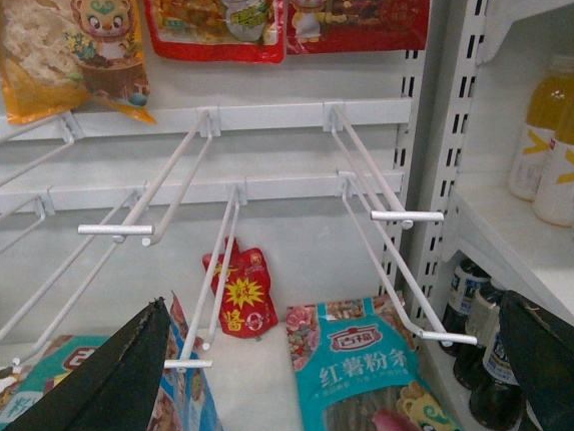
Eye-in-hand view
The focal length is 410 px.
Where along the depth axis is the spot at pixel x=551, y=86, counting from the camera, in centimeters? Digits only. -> 48.0
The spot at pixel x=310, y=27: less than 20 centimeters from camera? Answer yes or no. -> no
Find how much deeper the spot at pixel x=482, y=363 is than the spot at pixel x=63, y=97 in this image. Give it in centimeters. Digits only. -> 12.2
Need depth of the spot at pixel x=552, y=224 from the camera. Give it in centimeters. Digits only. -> 49.0
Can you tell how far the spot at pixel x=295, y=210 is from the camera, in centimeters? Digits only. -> 59.7
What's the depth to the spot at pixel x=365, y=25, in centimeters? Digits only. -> 43.2
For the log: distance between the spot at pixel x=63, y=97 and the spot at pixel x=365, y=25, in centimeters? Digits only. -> 33.6
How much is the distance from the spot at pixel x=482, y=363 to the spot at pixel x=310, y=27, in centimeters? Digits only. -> 51.0
